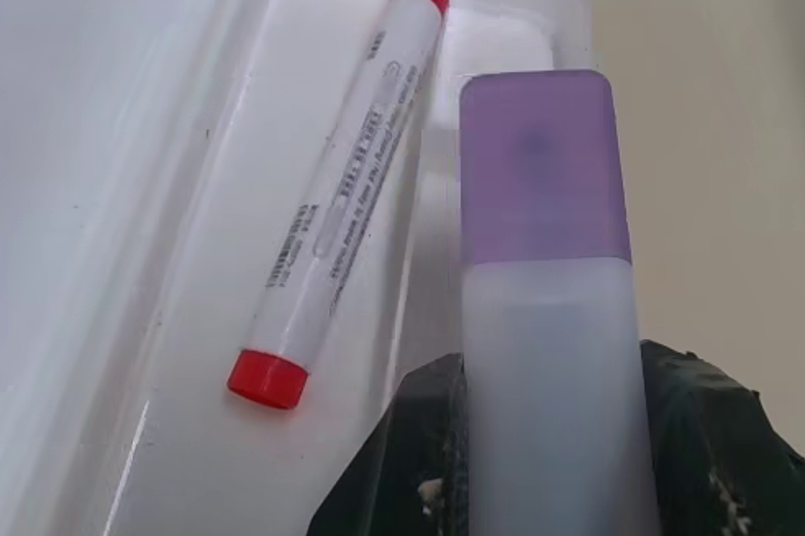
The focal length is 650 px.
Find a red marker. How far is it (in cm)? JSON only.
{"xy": [320, 248], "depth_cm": 12.4}
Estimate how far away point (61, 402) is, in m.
0.115
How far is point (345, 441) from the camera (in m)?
0.126
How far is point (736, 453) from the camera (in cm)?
7.0
